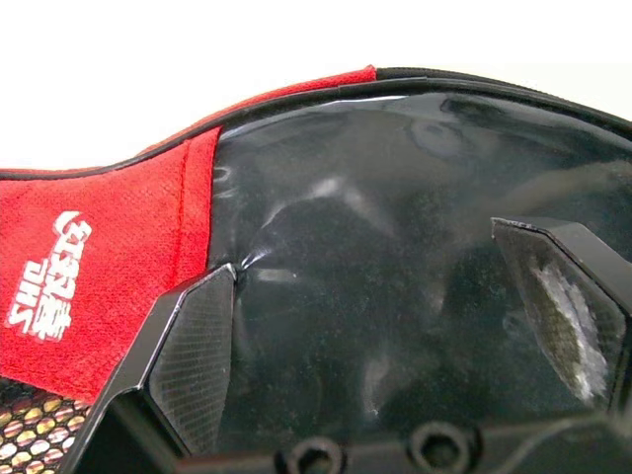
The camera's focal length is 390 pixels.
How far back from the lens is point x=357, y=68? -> Around 14.2 centimetres.
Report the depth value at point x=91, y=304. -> Around 10.4 centimetres.
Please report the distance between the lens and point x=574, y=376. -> Around 6.9 centimetres.
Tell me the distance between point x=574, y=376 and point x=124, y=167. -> Around 13.0 centimetres.
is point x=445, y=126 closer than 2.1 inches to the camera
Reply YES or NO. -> NO.
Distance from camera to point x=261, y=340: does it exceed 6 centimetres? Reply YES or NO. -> YES.
